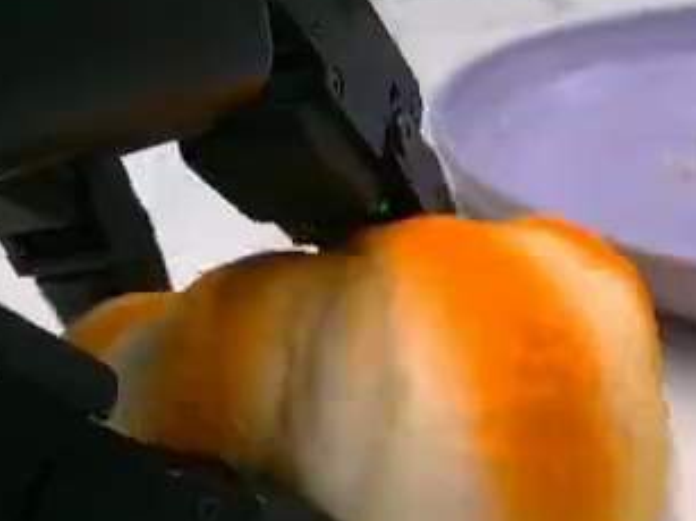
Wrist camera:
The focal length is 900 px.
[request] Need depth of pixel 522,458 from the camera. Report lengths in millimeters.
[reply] 110
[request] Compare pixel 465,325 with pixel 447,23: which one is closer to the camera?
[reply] pixel 465,325
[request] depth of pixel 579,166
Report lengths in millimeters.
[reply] 260
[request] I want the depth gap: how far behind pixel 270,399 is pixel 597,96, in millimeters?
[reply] 173
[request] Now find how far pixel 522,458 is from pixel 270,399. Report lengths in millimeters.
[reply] 34
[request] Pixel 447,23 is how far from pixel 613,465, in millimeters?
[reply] 349
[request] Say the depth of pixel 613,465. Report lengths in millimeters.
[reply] 116
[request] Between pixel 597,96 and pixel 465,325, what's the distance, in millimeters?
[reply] 200
